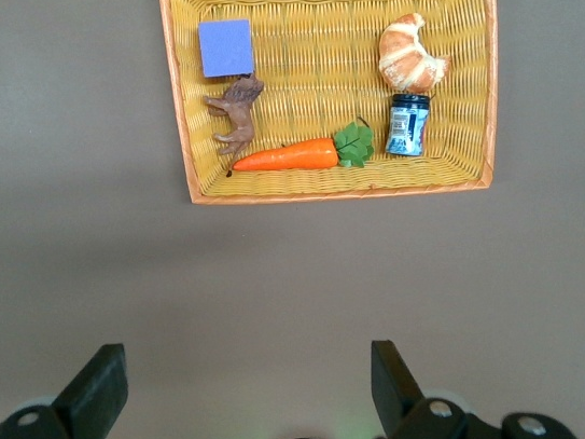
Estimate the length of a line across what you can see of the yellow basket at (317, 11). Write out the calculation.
Real span ≈ 39.9 cm
Edges: (173, 87), (495, 66)
Apparent span = √((495 − 173)² + (87 − 66)²) = 323 px
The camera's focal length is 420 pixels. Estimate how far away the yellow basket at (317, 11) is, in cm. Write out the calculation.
Depth = focal length × real span ÷ apparent span = 420 × 39.9 ÷ 323 = 51.9 cm
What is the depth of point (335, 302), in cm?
62.7
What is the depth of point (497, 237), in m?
0.612
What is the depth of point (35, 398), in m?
0.657
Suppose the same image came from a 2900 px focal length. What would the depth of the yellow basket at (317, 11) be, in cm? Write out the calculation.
Depth = focal length × real span ÷ apparent span = 2900 × 39.9 ÷ 323 = 358.2 cm
